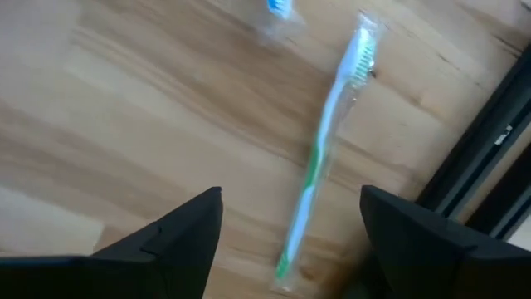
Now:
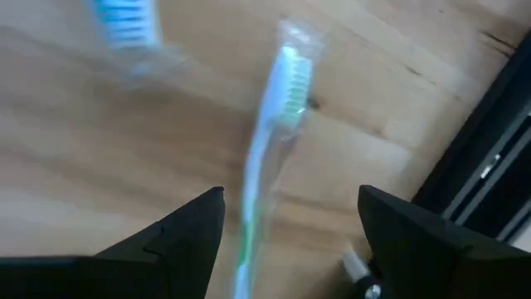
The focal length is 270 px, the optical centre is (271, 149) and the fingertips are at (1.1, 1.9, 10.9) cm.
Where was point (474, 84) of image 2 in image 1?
[491, 75]
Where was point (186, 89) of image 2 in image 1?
[295, 48]
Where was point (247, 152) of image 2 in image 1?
[325, 101]
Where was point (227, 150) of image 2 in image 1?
[311, 98]
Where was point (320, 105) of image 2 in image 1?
[377, 74]
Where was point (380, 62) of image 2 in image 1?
[420, 49]
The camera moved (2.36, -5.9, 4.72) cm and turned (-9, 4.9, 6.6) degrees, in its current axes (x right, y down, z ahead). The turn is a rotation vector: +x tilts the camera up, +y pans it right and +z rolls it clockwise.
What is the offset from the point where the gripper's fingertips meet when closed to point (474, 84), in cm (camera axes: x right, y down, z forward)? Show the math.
In image 1: (491, 75)
Lens distortion: small
Corrected for the turn = (491, 75) rotated by (9, -4.9, -6.6) degrees = (455, 9)
Disparity in y = 9 - 84 = -75 px
Pixels from centre = 9 - 149 = -140 px
Depth = (focal length * move down - pixels from centre * move ahead) / disparity = (270 * (-5.9) - (-140) * 4.72) / (-75) = (-1593 - (-660.8)) / (-75) = -932.2 / (-75) = 12.4 cm
Right of the camera: about 9.5 cm
Down from the camera: about -3.0 cm
From the fingertips = (right, down, depth) - fingertips = (9.5, -3.0, 12.4) - (1.1, 1.9, 10.9) = (8.4, -4.9, 1.5) cm
Between the fingers? no
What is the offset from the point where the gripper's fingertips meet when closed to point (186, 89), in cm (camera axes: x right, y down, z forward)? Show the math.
In image 1: (295, 48)
Lens distortion: small
Corrected for the turn = (295, 48) rotated by (9, -4.9, -6.6) degrees = (258, -4)
Disparity in y = -4 - 89 = -93 px
Pixels from centre = -4 - 149 = -153 px
Depth = (focal length * move down - pixels from centre * move ahead) / disparity = (270 * (-5.9) - (-153) * 4.72) / (-93) = (-1593 - (-722.16)) / (-93) = -870.84 / (-93) = 9.4 cm
Right of the camera = (x - centre x) * depth / focal length = (186 - 271) * 9.4 / 270 = -3.0 cm
Down from the camera = (y - centre y) * depth / focal length = (89 - 149) * 9.4 / 270 = -2.1 cm
From the fingertips = (right, down, depth) - fingertips = (-3.0, -2.1, 9.4) - (1.1, 1.9, 10.9) = (-4.1, -4.0, -1.5) cm
Between the fingers? no
